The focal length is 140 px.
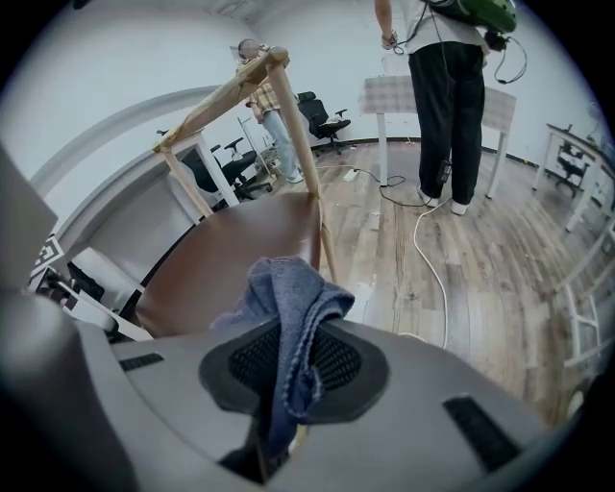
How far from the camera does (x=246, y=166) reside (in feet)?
3.962

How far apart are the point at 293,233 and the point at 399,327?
19.30 inches

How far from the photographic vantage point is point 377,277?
552 mm

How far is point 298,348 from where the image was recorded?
80 mm

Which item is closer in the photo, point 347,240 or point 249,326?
point 249,326

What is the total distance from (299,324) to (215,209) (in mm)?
1951

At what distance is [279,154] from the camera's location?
4.536 ft

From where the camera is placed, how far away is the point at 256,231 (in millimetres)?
247

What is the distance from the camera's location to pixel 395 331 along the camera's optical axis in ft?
1.299

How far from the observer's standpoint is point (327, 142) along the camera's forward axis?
93.50 inches

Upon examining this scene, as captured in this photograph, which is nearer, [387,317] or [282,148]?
[387,317]

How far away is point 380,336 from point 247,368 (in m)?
0.070

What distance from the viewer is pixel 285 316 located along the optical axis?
0.284ft

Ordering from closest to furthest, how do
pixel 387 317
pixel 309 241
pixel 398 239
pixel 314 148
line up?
pixel 309 241, pixel 387 317, pixel 398 239, pixel 314 148

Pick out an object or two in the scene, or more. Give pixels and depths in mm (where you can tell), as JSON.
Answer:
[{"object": "cloth", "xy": [287, 298], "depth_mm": 93}, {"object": "seat", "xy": [231, 265]}, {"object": "person", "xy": [448, 97]}]

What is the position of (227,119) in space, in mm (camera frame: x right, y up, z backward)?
(-1010, 1744, -1493)

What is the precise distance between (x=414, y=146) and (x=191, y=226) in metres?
3.278

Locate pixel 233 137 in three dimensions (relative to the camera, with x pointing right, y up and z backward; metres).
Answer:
(-0.955, 1.531, -1.663)
